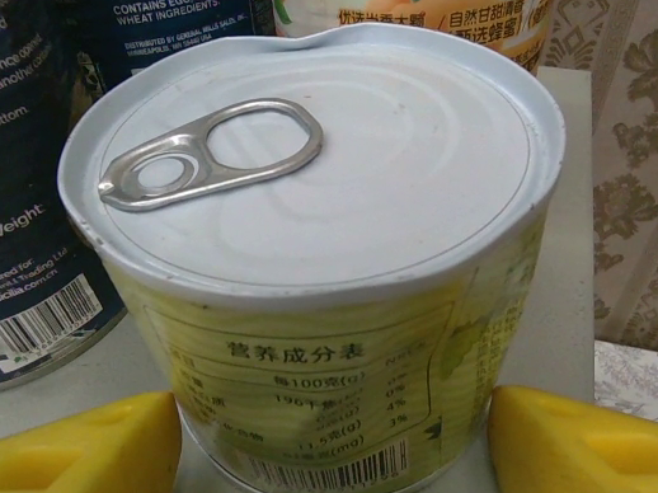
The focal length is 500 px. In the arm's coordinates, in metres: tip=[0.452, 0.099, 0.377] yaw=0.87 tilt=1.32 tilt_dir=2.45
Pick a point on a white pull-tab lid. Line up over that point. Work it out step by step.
White pull-tab lid: at (314, 174)
Spot straight below the gripper: (335, 413)
Gap right in the image ≈ 0.000 m
Gap up in the image ≈ 0.006 m
Image right, in the arm's axes = (cos(yaw), sin(yaw)) = (cos(0.87), sin(0.87)) = (0.645, 0.764)
Image up, in the arm's axes = (-sin(yaw), cos(yaw)) = (-0.764, 0.645)
Move = gap right · image right + gap up · image up = 0.000 · (0.645, 0.764) + 0.006 · (-0.764, 0.645) = (-0.005, 0.004) m
New position = tip + move = (0.452, 0.099) + (-0.005, 0.004) = (0.447, 0.103) m
Distance to move = √((-0.005)² + 0.004²) = 0.006 m
Lined up before the move (within 0.02 m)? 0.006 < 0.02, so yes
